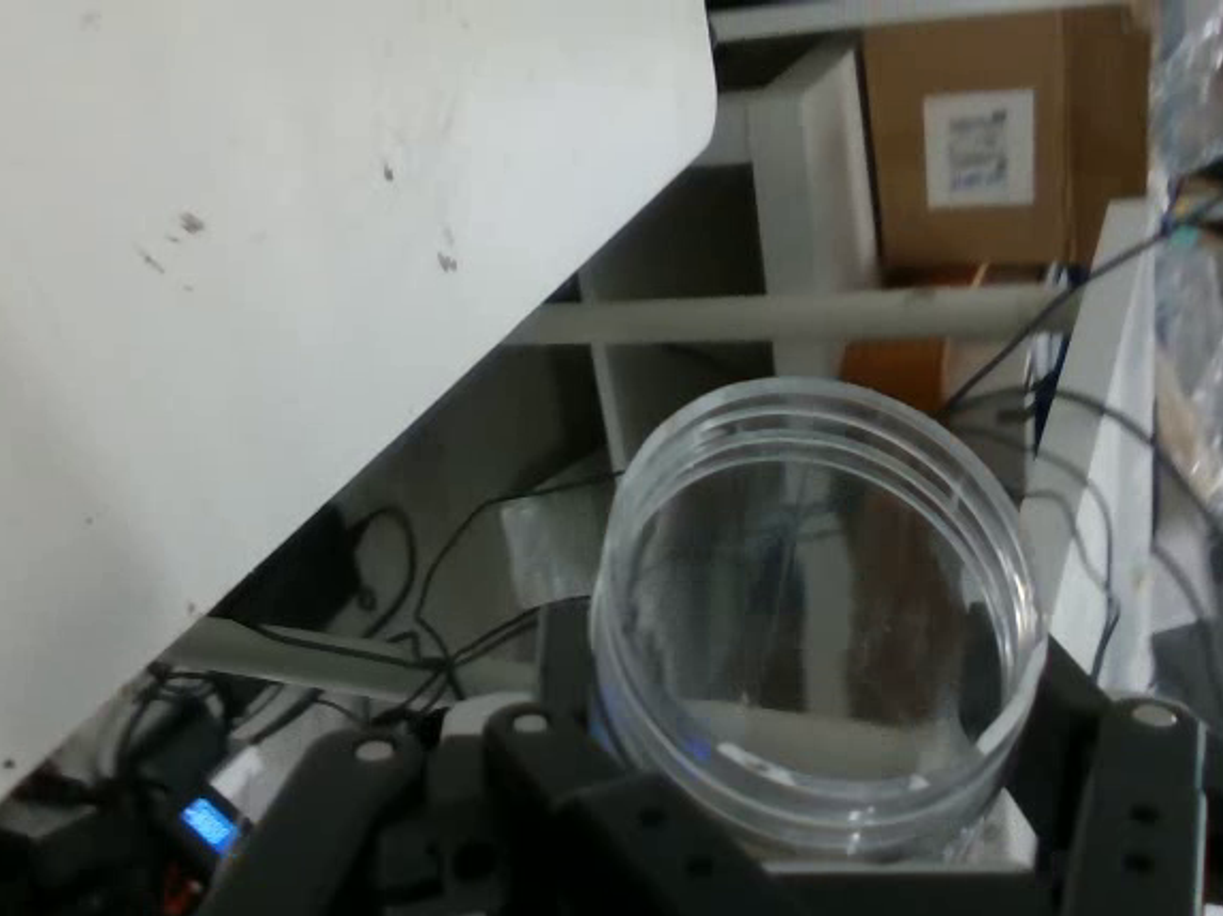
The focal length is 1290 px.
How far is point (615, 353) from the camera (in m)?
1.300
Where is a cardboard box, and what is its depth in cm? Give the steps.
Position in the image: (970, 137)
Endpoints: (871, 142), (1144, 133)
Apparent size = √((1144 − 871)² + (142 − 133)²) = 273 px
Actual size ≈ 23.5 cm
Depth = focal length × actual size ÷ apparent size = 1290 × 23.5 ÷ 273 = 111.0 cm
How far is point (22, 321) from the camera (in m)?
0.338
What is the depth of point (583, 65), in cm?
57.8
